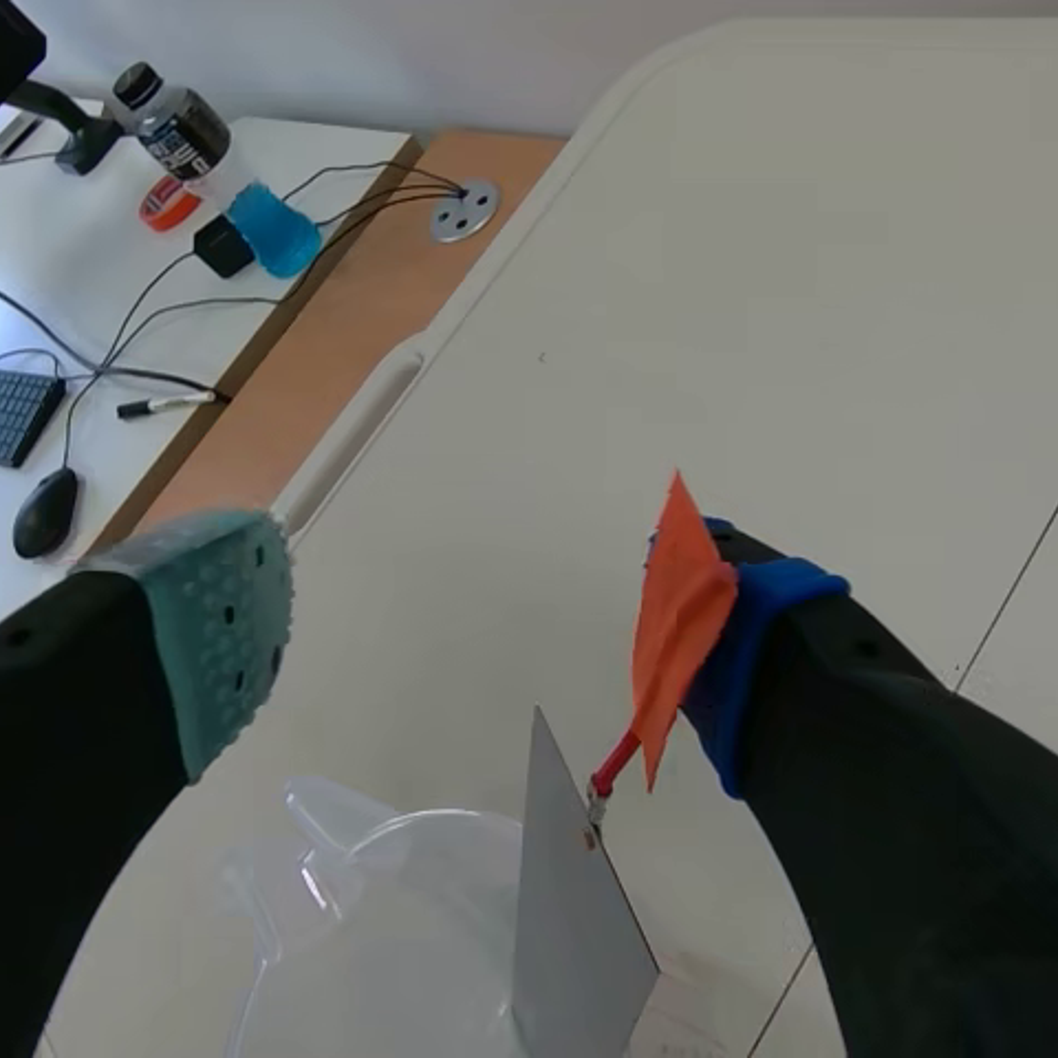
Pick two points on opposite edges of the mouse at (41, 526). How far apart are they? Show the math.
Real size ~ 10.1 cm
Edge pixels: (25, 558), (70, 470)
Size in pixels = sqrt((70 - 25)**2 + (558 - 470)**2) = 99 px
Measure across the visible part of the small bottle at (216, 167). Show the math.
Real size ~ 5.7 cm
Edge pixels: (194, 190), (236, 148)
Size in pixels = sqrt((236 - 194)**2 + (190 - 148)**2) = 59 px
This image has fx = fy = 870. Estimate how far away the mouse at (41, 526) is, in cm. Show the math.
Distance = focal length * real size / size in pixels = 870 * 10.1 / 99 = 88.8 cm
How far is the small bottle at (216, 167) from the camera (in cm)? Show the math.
Distance = focal length * real size / size in pixels = 870 * 5.7 / 59 = 84.1 cm
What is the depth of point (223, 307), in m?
0.929
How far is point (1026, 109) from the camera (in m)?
0.315
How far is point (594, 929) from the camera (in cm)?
13.8
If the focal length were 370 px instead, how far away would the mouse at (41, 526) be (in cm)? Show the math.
Distance = focal length * real size / size in pixels = 370 * 10.1 / 99 = 37.7 cm
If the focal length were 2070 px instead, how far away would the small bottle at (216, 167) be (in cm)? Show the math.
Distance = focal length * real size / size in pixels = 2070 * 5.7 / 59 = 200.0 cm
